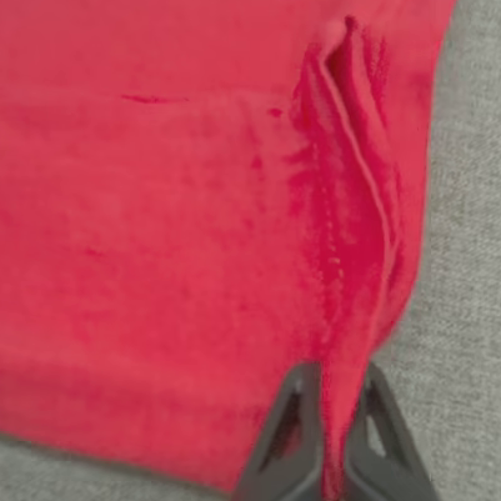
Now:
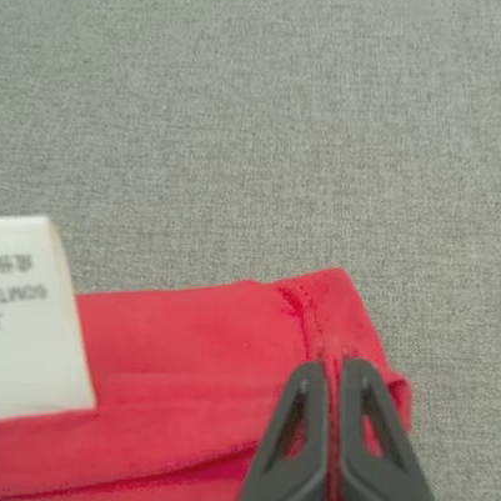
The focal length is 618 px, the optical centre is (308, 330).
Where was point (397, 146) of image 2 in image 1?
out of view
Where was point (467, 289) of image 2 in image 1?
out of view
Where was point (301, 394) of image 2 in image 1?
on the gripper
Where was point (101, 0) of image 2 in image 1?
out of view
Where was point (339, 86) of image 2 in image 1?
out of view
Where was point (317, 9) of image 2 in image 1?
out of view
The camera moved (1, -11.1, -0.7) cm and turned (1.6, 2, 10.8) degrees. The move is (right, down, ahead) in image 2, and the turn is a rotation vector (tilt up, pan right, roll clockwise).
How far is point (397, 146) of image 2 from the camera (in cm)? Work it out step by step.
Match in image 1: out of view, so can't triangulate
Estimated depth: about 22.4 cm
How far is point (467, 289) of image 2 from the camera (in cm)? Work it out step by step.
Match in image 1: out of view, so can't triangulate
Estimated depth: about 19.4 cm
